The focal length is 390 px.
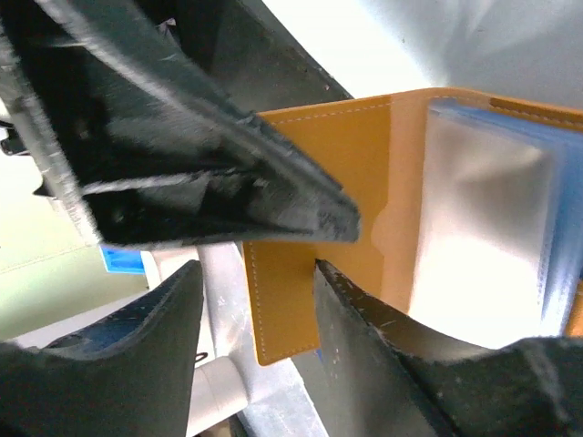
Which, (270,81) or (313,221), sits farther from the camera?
(270,81)

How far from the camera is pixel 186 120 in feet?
0.332

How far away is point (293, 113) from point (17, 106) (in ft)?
0.242

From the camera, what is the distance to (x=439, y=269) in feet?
0.502

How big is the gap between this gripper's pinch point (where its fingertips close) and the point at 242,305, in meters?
0.288

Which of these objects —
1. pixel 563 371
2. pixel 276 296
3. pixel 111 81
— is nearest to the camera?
pixel 563 371

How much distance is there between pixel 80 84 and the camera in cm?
9.7

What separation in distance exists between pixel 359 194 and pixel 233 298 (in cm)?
33.8

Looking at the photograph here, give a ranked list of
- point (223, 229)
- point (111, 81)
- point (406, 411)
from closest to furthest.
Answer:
point (406, 411)
point (111, 81)
point (223, 229)

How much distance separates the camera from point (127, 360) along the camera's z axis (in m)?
0.061

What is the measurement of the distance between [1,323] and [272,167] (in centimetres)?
196.6

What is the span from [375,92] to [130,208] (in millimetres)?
115

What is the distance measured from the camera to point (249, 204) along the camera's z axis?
0.116 meters

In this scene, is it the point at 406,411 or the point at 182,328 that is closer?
the point at 406,411

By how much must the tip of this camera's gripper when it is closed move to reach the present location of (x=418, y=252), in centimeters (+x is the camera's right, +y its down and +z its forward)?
(6.3, -0.4, 0.9)

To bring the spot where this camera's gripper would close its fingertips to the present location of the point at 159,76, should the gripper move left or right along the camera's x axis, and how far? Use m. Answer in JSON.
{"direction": "left", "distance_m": 0.018}

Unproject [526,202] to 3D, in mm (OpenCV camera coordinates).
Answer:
(66, -4, 115)

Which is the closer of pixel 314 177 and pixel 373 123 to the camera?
pixel 314 177

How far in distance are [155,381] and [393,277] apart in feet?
0.345

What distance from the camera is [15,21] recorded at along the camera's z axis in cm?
8.2

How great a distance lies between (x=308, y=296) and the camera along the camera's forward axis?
0.146 meters

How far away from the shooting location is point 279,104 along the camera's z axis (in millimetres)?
149

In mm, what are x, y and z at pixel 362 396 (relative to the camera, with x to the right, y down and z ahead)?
(14, 36, 80)

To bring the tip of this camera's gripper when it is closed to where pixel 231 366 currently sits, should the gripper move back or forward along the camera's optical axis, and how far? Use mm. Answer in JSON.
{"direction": "forward", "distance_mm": 382}

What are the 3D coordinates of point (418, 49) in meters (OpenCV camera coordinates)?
(0.047, -0.063, 0.150)

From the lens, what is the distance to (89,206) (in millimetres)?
109

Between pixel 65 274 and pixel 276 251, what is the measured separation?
169.8cm
